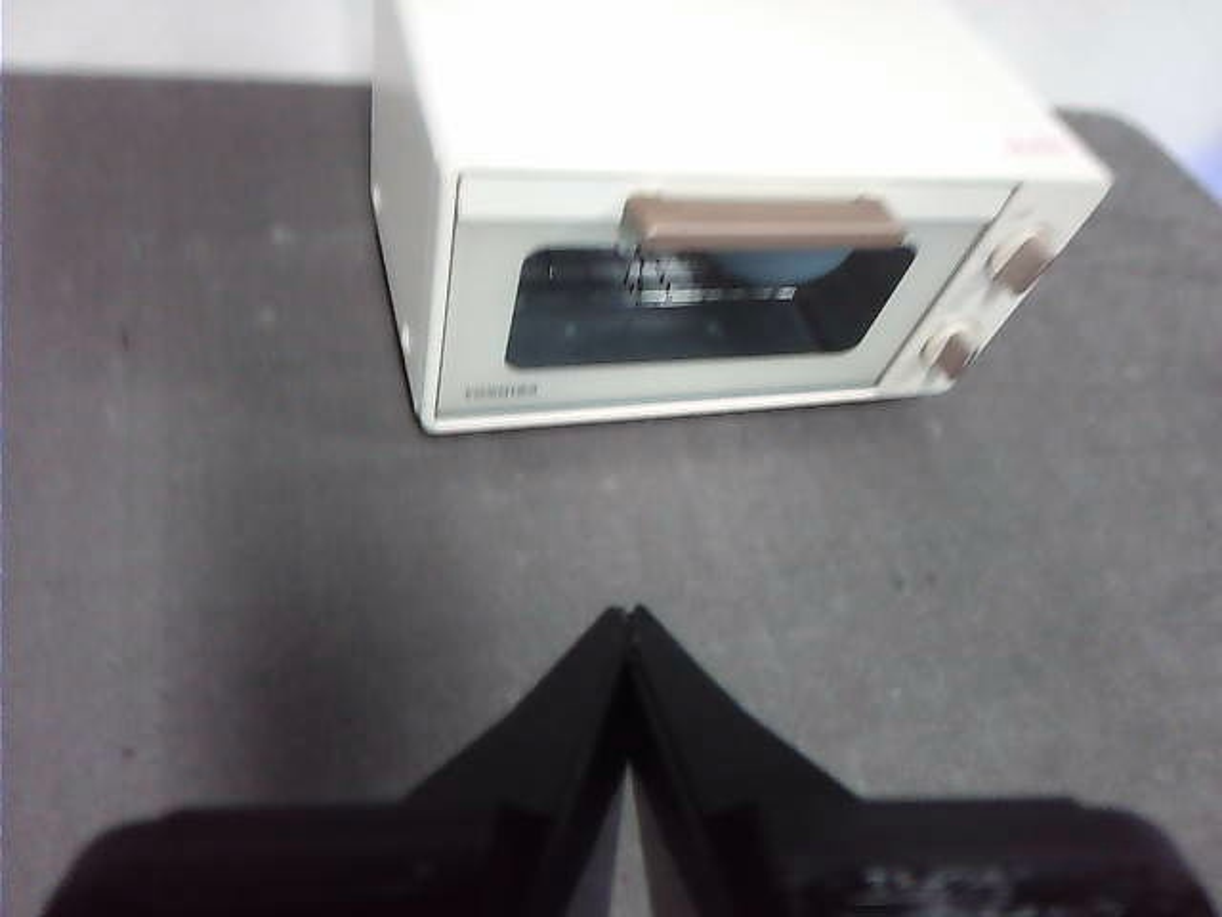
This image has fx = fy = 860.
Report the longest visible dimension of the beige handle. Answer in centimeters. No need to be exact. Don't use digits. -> thirteen centimetres
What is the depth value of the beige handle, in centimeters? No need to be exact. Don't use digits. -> thirty-six centimetres
